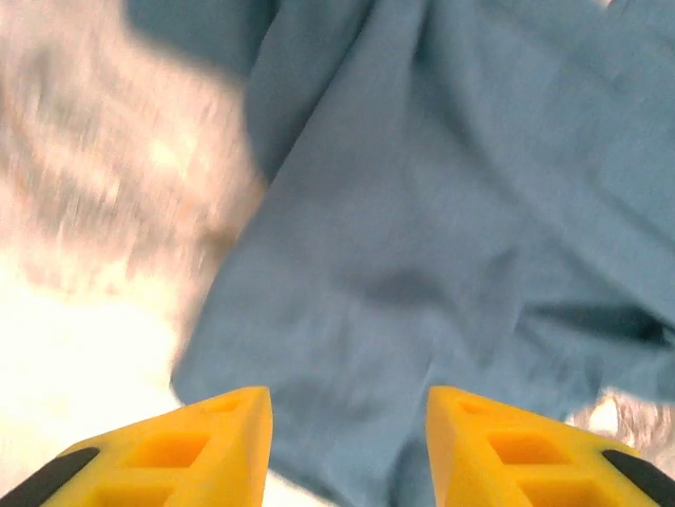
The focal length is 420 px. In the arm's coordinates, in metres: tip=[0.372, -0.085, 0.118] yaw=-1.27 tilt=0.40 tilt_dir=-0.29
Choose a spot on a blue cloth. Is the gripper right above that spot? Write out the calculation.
Blue cloth: pixel (462, 227)
Where the gripper would land: (297, 306)
Offset right in the image ≈ 0.081 m
Offset up in the image ≈ 0.035 m
Image right, in the arm's axes = (cos(yaw), sin(yaw)) = (cos(-1.27), sin(-1.27)) = (0.296, -0.955)
Image up, in the arm's axes = (-sin(yaw), cos(yaw)) = (0.955, 0.296)
Move = offset right * image right + offset up * image up = 0.081 * (0.296, -0.955) + 0.035 * (0.955, 0.296) = (0.057, -0.067) m
Target = tip + move = (0.372, -0.085) + (0.057, -0.067) = (0.429, -0.152) m
Length of the move = sqrt(0.057^2 + (-0.067)^2) = 0.088 m
Lined up (within 0.02 m)? 0.088 >= 0.02, so no
